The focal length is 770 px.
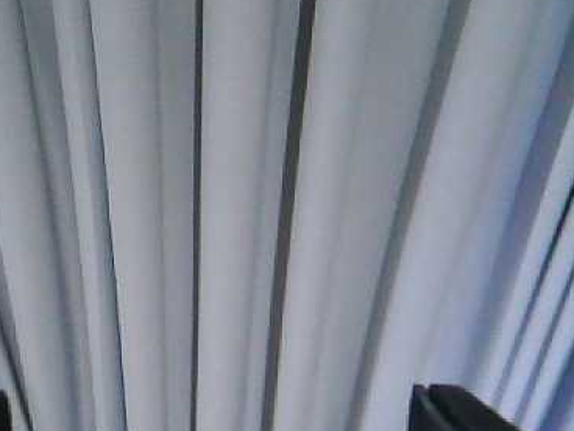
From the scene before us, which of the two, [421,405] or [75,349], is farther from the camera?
[75,349]

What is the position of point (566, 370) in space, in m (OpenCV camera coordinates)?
(0.383, 0.215, 1.098)

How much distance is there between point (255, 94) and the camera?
32.63 inches

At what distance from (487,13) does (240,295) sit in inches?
17.73

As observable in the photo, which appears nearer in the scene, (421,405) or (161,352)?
(421,405)

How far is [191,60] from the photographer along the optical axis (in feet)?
2.750

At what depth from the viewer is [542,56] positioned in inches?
34.02

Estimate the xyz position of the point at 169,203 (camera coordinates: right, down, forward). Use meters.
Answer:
(-0.141, -0.014, 0.916)

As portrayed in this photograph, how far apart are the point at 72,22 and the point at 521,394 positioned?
766 mm

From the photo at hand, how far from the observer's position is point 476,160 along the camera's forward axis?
35.00 inches

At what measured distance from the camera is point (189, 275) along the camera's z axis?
3.332 ft

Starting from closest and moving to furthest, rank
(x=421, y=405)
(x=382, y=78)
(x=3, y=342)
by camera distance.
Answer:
(x=421, y=405), (x=382, y=78), (x=3, y=342)

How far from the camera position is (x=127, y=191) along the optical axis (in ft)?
2.832

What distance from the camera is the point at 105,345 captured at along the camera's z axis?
3.368ft

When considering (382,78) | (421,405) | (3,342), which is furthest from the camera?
(3,342)

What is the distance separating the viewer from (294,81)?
864 mm

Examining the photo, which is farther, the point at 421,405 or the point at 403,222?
the point at 403,222

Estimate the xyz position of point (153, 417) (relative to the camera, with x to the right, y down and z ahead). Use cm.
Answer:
(-19.4, 29.6, 110.2)

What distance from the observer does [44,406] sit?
1.082 meters

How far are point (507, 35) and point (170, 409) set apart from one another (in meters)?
0.694

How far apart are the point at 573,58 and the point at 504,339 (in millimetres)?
375

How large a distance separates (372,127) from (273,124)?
0.358ft

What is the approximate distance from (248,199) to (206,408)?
1.242 ft
